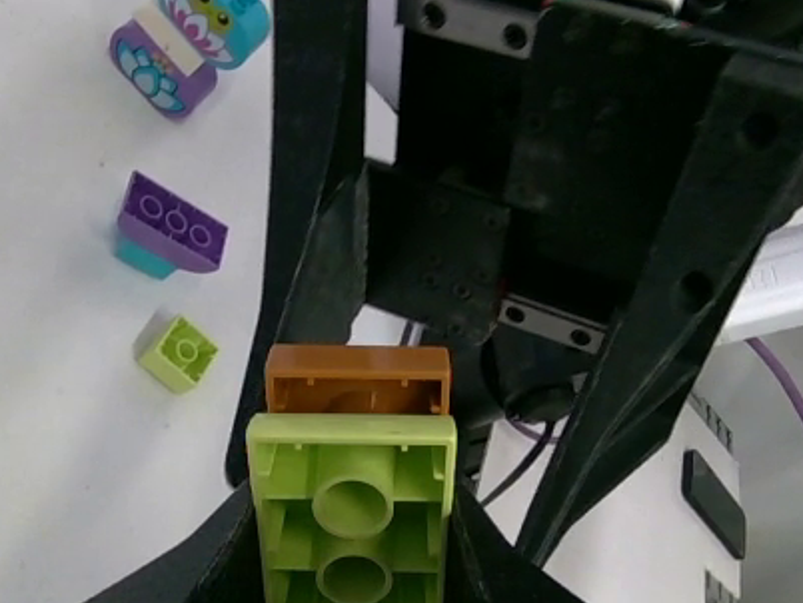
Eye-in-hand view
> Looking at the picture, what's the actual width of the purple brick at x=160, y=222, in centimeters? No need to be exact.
3 cm
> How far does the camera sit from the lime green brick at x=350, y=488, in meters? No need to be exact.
0.13 m
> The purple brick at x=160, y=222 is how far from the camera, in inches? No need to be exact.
17 in
